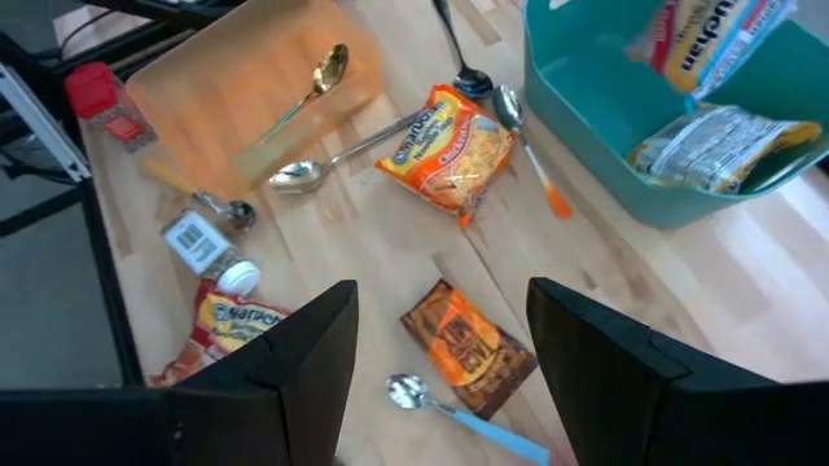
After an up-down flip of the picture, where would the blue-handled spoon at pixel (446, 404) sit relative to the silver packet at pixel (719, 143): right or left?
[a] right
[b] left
[b]
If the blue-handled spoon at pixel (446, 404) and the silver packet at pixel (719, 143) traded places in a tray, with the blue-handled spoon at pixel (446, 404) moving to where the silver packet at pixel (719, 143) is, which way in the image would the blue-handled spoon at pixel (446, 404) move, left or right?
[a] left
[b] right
[b]
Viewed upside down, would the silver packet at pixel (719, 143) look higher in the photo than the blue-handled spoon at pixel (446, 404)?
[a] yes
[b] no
[b]
